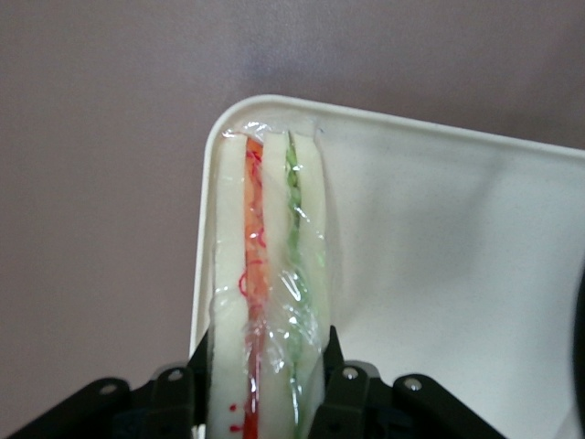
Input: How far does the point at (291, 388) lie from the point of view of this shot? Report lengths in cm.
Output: 12 cm
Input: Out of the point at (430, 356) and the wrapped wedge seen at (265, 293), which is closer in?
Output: the wrapped wedge seen at (265, 293)
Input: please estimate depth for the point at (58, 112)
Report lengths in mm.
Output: 193 mm
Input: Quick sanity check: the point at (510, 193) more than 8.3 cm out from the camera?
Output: yes
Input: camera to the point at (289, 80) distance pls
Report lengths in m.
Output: 0.18 m
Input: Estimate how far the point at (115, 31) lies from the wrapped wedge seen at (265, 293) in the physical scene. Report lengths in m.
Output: 0.15 m
